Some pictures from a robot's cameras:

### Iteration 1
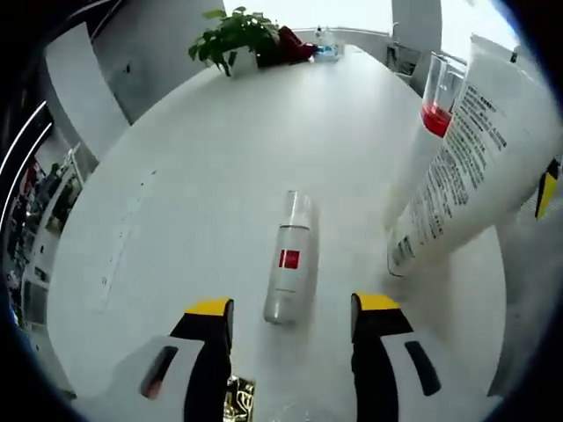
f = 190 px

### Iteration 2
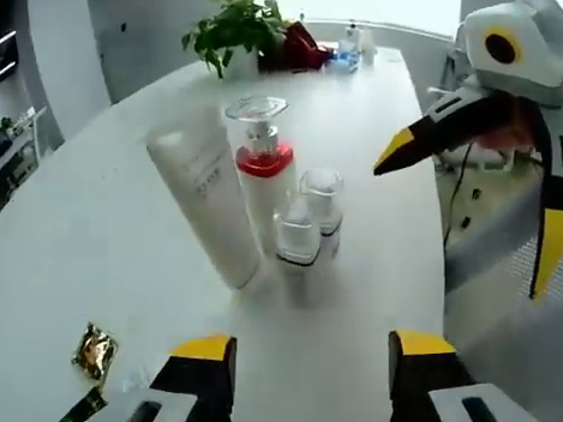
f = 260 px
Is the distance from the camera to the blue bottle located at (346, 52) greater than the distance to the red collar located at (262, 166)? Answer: yes
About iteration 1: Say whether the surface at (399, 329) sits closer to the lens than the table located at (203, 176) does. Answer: yes
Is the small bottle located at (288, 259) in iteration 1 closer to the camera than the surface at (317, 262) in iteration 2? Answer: yes
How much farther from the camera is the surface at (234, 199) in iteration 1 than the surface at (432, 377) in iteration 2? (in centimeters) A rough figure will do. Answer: 16 centimetres
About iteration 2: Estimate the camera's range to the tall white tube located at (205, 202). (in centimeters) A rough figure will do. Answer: 15 centimetres
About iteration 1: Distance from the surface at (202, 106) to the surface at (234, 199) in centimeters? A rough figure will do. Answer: 42 centimetres
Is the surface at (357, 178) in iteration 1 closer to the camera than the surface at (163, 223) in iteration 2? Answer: yes
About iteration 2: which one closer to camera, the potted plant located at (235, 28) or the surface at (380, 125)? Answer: the surface at (380, 125)
